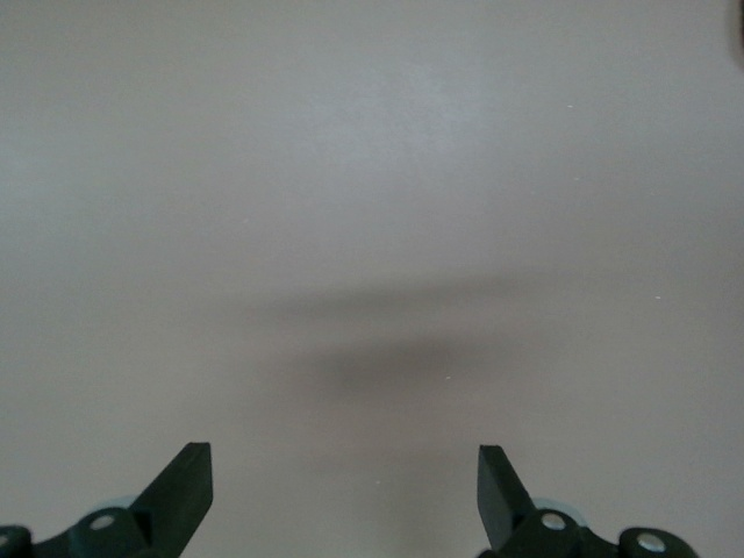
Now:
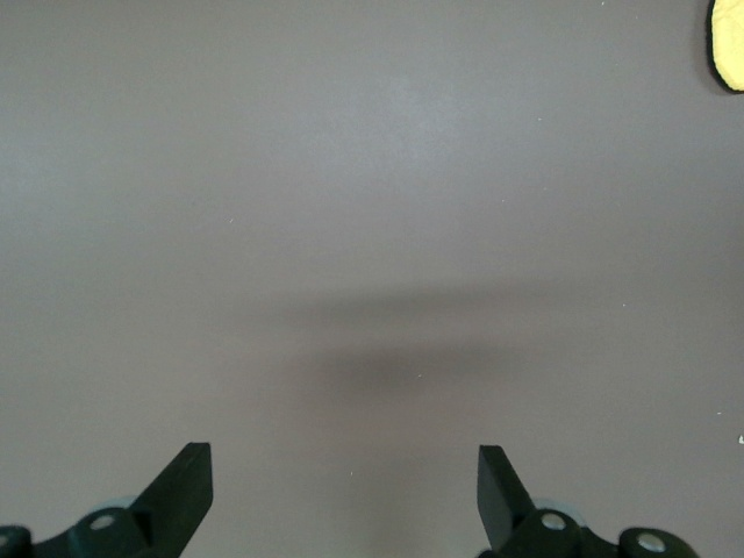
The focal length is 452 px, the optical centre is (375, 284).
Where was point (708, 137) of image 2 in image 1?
[743, 121]
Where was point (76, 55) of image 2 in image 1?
[71, 45]
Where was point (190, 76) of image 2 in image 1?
[197, 66]
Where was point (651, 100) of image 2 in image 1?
[685, 84]
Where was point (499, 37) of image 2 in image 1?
[527, 21]
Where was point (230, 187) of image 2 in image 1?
[244, 185]
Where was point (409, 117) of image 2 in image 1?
[434, 107]
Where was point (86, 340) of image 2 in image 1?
[89, 353]
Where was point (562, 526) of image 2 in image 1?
on the gripper
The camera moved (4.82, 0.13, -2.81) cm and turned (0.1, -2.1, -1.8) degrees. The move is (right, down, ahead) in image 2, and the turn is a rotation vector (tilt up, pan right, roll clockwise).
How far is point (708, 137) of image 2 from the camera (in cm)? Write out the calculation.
In image 1: (743, 121)
Lens distortion: small
Corrected for the turn = (743, 121) rotated by (-0.1, 2.1, 1.8) degrees = (776, 129)
Shift in x = 776 - 708 = 68 px
Pixels from centre = 776 - 375 = 401 px
Depth = (focal length * move right - pixels from centre * move ahead) / shift = (452 * 4.82 - 401 * (-2.81)) / 68 = (2178.64 - (-1126.81)) / 68 = 3305.45 / 68 = 48.6 cm
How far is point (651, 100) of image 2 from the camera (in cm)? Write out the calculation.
In image 1: (685, 84)
Lens distortion: small
Corrected for the turn = (685, 84) rotated by (-0.1, 2.1, 1.8) degrees = (716, 90)
Shift in x = 716 - 651 = 65 px
Pixels from centre = 716 - 375 = 341 px
Depth = (focal length * move right - pixels from centre * move ahead) / shift = (452 * 4.82 - 341 * (-2.81)) / 65 = (2178.64 - (-958.21)) / 65 = 3136.85 / 65 = 48.3 cm
